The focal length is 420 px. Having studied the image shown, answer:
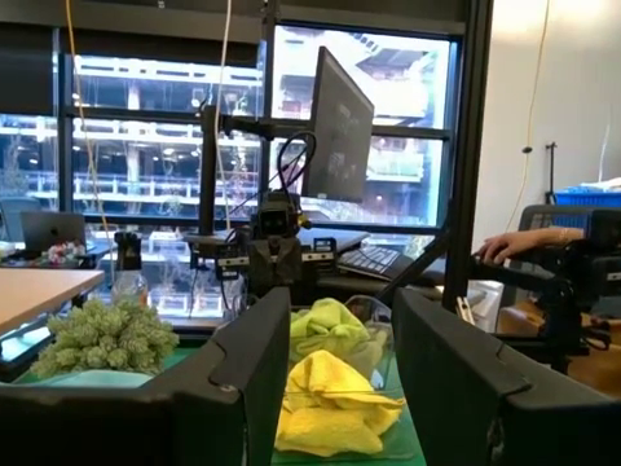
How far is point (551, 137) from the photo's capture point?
322.2cm

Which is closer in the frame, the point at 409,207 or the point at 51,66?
the point at 51,66

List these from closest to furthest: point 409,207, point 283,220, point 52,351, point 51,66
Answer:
point 52,351
point 283,220
point 51,66
point 409,207

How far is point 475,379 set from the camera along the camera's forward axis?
0.215 ft

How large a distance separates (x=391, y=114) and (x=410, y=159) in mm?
408

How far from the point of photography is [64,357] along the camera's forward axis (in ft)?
1.449

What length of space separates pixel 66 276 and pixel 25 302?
291 mm

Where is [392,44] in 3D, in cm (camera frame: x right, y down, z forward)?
(65.4, -151.0, 339.3)

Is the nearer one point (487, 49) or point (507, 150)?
point (487, 49)

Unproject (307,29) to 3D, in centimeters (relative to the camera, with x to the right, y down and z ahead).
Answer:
(-2.9, -158.0, 325.4)

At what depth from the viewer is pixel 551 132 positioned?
321.8cm

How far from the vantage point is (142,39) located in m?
3.044

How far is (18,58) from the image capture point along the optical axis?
2886mm

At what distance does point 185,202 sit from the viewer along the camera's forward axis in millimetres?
3302

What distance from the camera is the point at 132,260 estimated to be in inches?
23.94

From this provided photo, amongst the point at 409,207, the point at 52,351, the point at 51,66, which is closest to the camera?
the point at 52,351

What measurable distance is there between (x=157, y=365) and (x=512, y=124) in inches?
130.78

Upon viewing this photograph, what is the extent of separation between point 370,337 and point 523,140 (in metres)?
3.095

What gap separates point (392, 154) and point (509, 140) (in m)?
0.873

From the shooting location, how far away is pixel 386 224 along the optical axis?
11.772 ft

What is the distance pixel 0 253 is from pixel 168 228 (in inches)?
53.29

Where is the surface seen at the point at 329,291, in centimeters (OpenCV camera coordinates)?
(4.6, 15.1, 107.9)

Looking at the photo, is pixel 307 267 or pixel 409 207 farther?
pixel 409 207
